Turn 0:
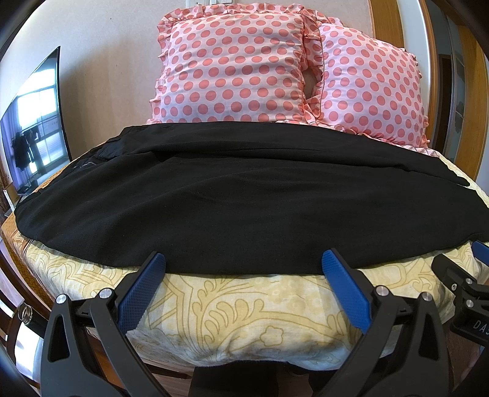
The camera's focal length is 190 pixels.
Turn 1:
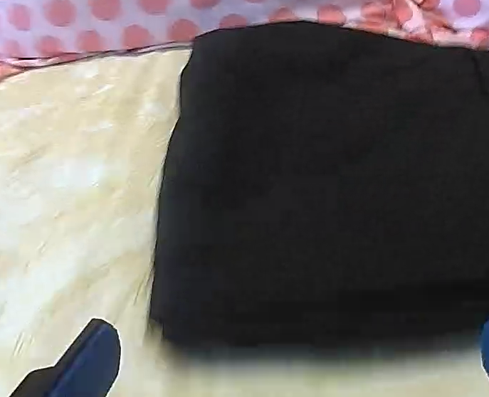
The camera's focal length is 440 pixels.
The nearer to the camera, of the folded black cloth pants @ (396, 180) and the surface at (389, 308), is the surface at (389, 308).
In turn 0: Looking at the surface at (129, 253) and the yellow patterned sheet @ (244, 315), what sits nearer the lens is the yellow patterned sheet @ (244, 315).
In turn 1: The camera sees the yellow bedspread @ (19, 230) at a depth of 23 cm.
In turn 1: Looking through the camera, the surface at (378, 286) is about 16 cm away.
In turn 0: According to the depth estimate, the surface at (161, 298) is 9 cm from the camera.
